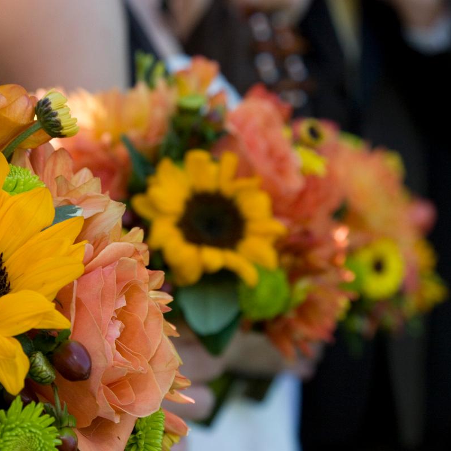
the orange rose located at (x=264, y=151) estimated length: 8.0 centimeters
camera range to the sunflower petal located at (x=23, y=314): 45.1 centimeters
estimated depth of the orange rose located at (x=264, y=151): 73.0 centimeters
